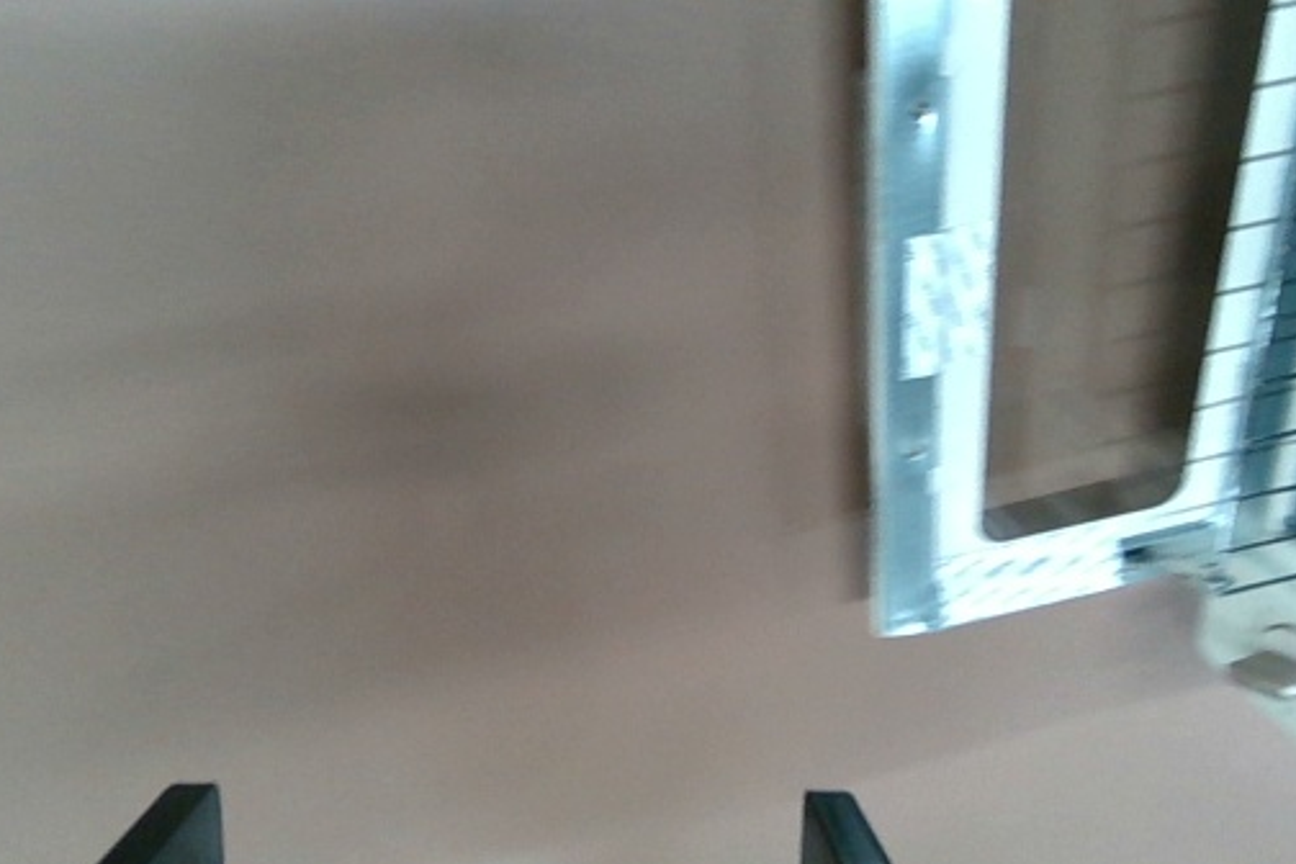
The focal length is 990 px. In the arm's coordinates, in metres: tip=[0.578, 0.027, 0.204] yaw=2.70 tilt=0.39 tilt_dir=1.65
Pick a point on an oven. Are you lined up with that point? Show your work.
Oven: pixel (1289, 667)
Where the gripper would land: (438, 338)
Error right in the image ~ 0.316 m
Error up in the image ~ -0.140 m
Image right, in the arm's axes = (cos(yaw), sin(yaw)) = (cos(2.70), sin(2.70)) = (-0.904, 0.427)
Image up, in the arm's axes = (-sin(yaw), cos(yaw)) = (-0.427, -0.904)
Move = error right * image right + error up * image up = 0.316 * (-0.904, 0.427) + (-0.140) * (-0.427, -0.904) = (-0.226, 0.261) m
Goal = tip + move = (0.578, 0.027) + (-0.226, 0.261) = (0.352, 0.288) m
Length of the move = sqrt((-0.226)**2 + 0.261**2) = 0.345 m
Lined up (within 0.02 m)? 0.345 >= 0.02, so no
